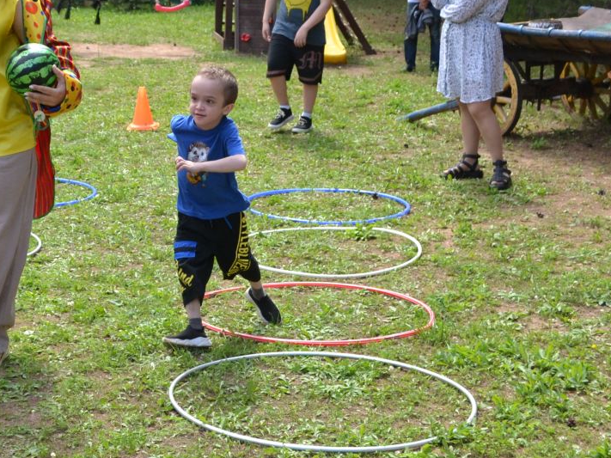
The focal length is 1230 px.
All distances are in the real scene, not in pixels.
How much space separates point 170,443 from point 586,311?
2772 millimetres

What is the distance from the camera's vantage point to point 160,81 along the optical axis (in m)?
15.8

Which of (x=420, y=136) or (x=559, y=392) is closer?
(x=559, y=392)

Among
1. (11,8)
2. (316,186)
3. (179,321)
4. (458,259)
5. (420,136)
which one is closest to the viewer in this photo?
(11,8)

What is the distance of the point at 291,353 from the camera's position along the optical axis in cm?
584

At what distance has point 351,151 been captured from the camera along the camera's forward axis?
1107cm

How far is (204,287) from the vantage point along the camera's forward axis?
5.96 meters

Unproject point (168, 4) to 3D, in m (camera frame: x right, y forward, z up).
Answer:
(-3.43, 30.60, 5.66)

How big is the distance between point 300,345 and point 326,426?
93 cm

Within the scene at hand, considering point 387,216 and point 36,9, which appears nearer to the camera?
point 36,9

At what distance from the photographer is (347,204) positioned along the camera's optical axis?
9.14 metres

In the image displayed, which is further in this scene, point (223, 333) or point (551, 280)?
point (551, 280)

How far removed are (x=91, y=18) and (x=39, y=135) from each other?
2164 cm

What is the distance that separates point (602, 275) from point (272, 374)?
256 centimetres

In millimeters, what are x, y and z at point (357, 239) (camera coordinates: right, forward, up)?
(324, 8194, -61)

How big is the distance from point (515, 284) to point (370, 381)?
1851 millimetres

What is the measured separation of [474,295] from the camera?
6975mm

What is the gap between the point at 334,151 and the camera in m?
11.1

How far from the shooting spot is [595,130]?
39.9 ft

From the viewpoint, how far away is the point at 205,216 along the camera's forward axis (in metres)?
5.77

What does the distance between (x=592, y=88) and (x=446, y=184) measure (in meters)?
2.77

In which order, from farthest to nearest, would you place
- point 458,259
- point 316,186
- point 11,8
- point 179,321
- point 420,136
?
point 420,136 > point 316,186 > point 458,259 > point 179,321 > point 11,8

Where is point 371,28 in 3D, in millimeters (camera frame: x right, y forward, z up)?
(1268, 24075, 3884)
